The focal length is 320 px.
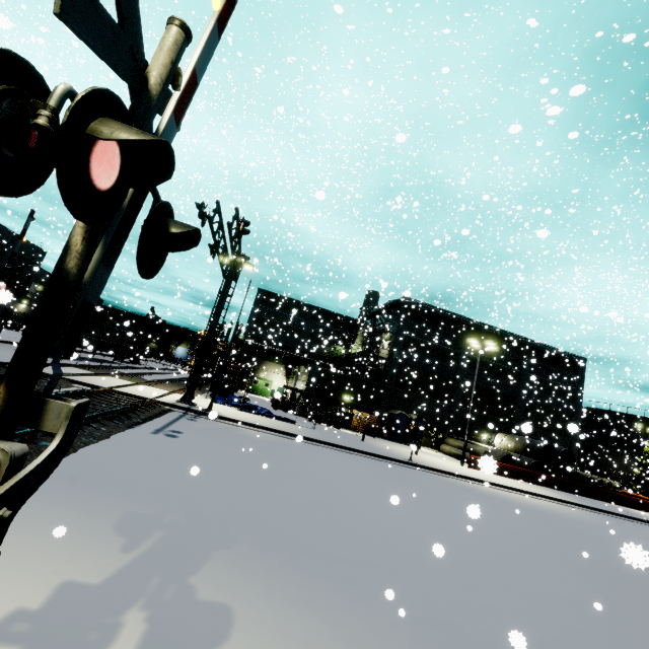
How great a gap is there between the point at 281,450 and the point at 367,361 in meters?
27.7

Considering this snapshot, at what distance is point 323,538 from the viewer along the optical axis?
6.48 m

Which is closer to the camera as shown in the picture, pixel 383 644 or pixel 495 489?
pixel 383 644

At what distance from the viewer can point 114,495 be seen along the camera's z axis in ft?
19.4

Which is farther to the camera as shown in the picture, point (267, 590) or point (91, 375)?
point (91, 375)

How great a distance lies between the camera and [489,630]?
491 centimetres

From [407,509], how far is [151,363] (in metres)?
63.3

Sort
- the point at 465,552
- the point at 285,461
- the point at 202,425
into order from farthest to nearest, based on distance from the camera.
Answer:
the point at 202,425 > the point at 285,461 > the point at 465,552

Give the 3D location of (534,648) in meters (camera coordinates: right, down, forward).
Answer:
(3.09, 4.75, 4.76)

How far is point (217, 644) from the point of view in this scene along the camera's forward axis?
3.35m

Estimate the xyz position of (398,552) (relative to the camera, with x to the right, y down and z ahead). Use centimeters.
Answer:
(154, 478, 681)

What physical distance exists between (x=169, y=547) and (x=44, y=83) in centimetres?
556

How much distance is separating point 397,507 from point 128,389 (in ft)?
48.7

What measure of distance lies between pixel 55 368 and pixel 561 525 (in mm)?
18880

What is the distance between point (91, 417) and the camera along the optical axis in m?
9.88

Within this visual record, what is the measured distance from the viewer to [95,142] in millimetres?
1794

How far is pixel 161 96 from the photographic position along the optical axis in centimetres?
268

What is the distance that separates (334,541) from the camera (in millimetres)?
6504

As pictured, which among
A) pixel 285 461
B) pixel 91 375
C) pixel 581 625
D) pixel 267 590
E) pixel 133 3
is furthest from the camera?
pixel 91 375

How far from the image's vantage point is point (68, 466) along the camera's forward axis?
6.61m

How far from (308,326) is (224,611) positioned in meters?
45.4

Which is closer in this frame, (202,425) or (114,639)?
(114,639)

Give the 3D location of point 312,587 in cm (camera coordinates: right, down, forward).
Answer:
(-17, 387, 477)
